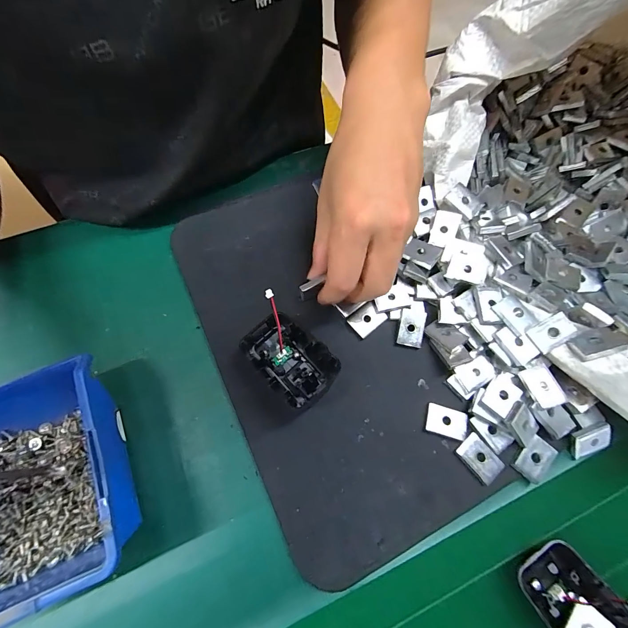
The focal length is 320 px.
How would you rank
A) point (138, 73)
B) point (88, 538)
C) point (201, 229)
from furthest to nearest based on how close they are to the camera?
point (201, 229) → point (88, 538) → point (138, 73)

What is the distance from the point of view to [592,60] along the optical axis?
0.317 m

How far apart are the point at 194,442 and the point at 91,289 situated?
0.157 m

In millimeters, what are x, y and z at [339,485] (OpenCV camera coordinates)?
(17, 115, 217)

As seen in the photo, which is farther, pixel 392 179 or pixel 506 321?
pixel 506 321

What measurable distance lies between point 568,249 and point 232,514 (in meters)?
0.323

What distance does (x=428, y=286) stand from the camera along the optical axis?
26.2cm

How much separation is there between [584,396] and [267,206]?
293mm

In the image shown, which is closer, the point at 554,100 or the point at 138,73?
the point at 138,73

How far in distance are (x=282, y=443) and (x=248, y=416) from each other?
0.032 meters

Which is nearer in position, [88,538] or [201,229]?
[88,538]

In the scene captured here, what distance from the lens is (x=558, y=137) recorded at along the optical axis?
1.011 ft

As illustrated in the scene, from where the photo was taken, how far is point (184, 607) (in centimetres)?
19.4

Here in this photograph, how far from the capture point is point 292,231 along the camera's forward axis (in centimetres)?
29.0

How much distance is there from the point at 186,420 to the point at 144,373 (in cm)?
5.0

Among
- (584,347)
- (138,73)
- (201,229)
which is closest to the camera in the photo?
(138,73)

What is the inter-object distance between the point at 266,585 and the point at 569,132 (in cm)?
44.4

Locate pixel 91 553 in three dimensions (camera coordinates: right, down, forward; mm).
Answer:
(-136, 146, 197)

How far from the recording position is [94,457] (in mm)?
170

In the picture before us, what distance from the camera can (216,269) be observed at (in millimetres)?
273

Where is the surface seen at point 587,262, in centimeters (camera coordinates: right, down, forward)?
(21.5, -4.0, 25.4)

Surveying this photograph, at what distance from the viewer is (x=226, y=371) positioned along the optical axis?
0.807 ft

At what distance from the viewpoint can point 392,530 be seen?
207 mm
